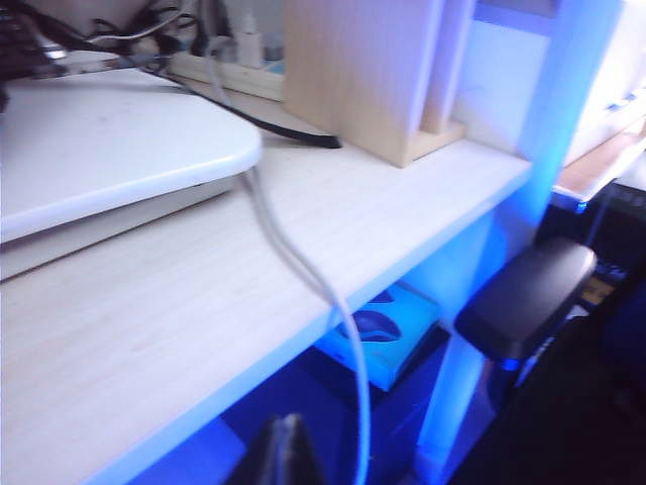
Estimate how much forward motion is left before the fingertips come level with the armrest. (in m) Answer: 0.307
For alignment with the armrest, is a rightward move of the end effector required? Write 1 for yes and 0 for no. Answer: 1
